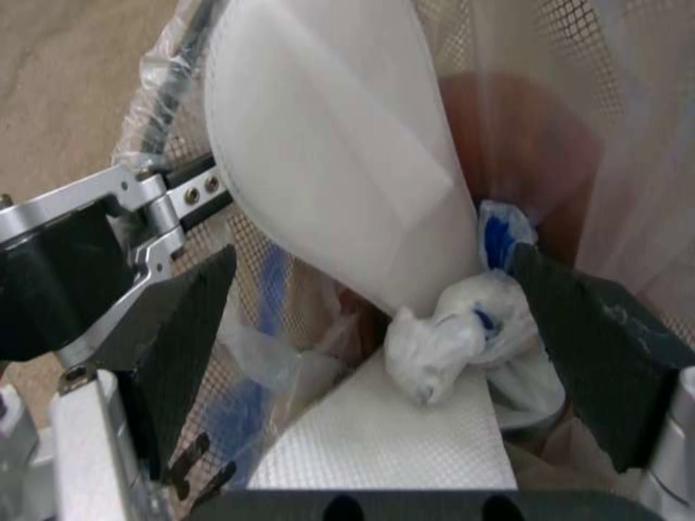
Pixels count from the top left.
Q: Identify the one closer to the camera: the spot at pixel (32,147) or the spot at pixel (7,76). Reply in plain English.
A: It looks like the spot at pixel (32,147) is nearer.
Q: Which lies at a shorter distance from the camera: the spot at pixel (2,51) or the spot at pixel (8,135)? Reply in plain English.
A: Looks like the spot at pixel (8,135).
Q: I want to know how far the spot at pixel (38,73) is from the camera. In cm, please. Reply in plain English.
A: 103.6 centimetres or so.
